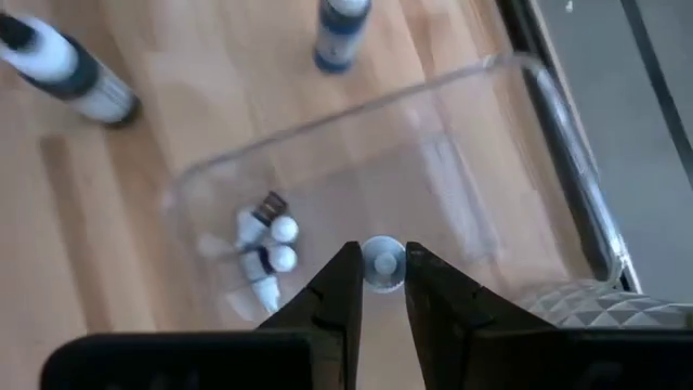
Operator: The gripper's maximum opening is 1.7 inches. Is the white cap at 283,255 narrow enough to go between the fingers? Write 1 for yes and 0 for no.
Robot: 1
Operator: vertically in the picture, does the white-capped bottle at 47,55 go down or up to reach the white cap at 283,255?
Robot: Down
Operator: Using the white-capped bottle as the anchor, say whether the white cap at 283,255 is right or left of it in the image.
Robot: Right
